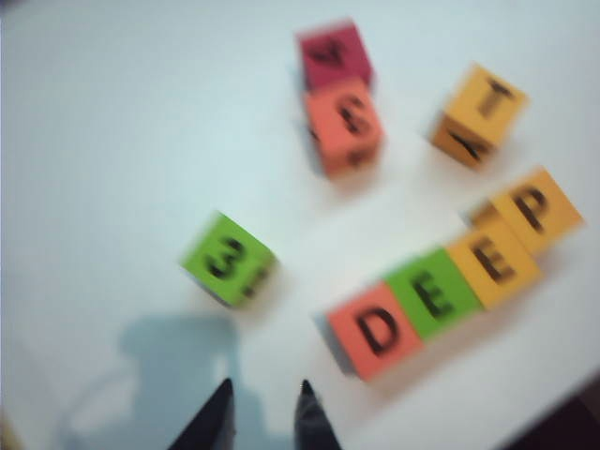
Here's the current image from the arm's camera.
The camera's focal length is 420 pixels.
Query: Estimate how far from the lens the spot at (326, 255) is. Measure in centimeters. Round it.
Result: 36 centimeters
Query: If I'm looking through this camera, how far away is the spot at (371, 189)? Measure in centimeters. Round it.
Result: 38 centimeters
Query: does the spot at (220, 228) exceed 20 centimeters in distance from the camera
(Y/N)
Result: Y
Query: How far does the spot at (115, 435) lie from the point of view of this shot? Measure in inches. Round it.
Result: 13 inches
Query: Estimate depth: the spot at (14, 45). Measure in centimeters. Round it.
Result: 41 centimeters
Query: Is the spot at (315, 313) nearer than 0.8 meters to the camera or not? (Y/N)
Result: Y
